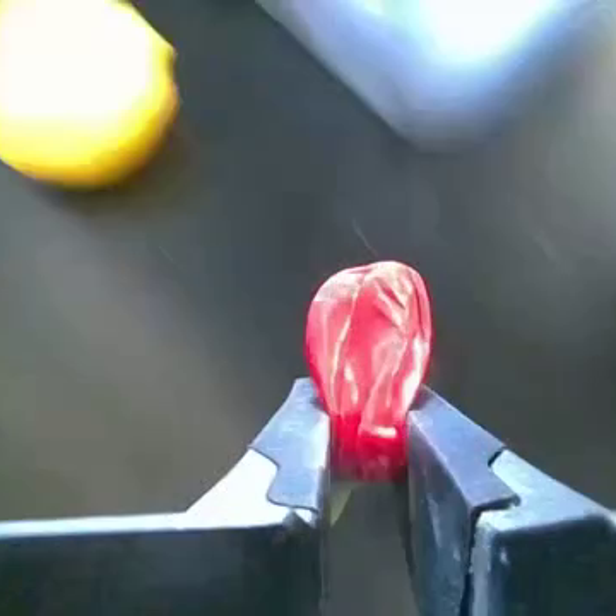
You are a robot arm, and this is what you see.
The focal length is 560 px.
the red pepper is the destination; in depth from the camera, the lemon goes closer
The lemon lies, in relation to the red pepper, on the left side of it in the image.
The red pepper is the target; the vertical direction the lemon needs to travel in the image is down.
